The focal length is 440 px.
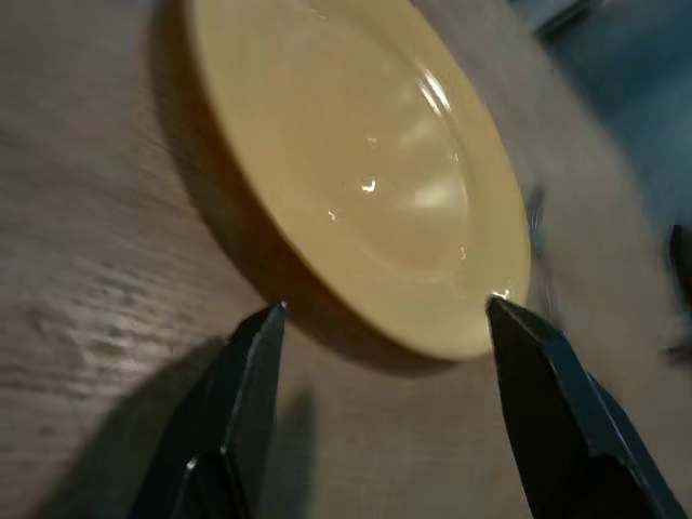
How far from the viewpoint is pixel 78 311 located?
9.5 centimetres

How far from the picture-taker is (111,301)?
0.100m

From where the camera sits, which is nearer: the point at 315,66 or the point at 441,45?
the point at 315,66

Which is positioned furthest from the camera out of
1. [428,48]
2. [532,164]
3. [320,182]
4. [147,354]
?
[532,164]

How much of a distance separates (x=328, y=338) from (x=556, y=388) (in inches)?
3.18

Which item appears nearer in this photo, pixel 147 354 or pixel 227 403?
pixel 227 403

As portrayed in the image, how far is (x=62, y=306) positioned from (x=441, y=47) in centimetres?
24.1

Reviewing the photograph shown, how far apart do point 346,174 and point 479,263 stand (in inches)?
3.51

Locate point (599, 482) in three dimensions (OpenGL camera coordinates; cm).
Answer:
(3.9, -3.4, -6.6)

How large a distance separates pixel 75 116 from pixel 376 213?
106 millimetres

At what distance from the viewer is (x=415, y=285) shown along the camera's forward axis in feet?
0.572

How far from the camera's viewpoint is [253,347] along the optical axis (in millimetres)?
84

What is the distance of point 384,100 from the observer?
0.708ft

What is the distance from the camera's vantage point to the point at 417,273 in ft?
0.601

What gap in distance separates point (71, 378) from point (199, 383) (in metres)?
0.033

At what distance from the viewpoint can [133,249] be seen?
10.7 centimetres

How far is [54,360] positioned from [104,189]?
0.041m

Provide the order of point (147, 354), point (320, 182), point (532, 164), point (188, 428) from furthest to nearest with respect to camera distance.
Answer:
1. point (532, 164)
2. point (320, 182)
3. point (147, 354)
4. point (188, 428)

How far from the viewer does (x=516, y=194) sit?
10.51 inches

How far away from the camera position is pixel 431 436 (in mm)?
161

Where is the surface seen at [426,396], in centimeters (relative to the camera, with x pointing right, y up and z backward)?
(3.1, -5.3, -16.8)

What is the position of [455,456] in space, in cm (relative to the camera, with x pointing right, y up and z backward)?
(4.1, -7.5, -16.5)

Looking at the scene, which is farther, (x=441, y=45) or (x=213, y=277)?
(x=441, y=45)
